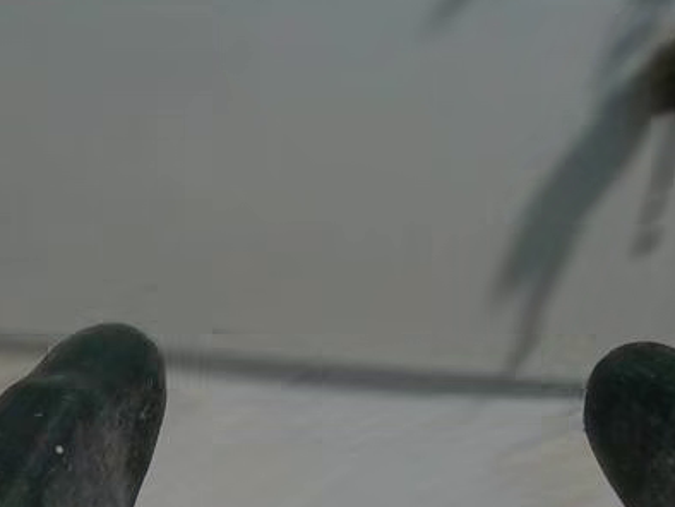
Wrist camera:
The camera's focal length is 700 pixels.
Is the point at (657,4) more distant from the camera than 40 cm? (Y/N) N
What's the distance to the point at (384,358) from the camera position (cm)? 24.3 cm
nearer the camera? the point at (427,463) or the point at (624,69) The point at (624,69)
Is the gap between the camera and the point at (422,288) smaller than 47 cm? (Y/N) Y
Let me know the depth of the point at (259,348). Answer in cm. 22.7 cm
